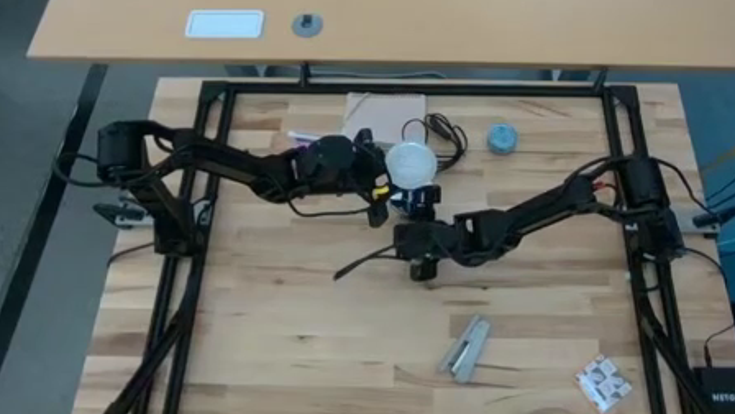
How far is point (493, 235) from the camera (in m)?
0.833
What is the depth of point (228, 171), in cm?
78.8
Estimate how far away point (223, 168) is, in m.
0.776
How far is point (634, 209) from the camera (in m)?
0.718
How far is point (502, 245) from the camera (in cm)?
82.9
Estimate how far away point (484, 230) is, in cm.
84.7
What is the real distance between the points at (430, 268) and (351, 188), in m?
0.220
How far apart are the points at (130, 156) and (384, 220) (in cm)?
40.7
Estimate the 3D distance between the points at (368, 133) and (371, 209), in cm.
14.6
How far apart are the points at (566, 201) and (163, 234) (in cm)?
67.5
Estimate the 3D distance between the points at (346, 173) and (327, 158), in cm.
9.2
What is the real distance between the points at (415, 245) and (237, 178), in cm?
30.2
